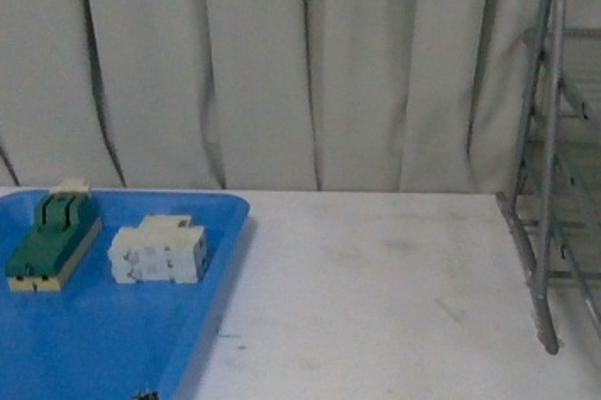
Do you know how wide the white terminal block seen at (161,250) is? Roughly is fine.
~0.08 metres
Depth of the white terminal block seen at (161,250) from the viewer? Roughly is fine.
~0.59 metres
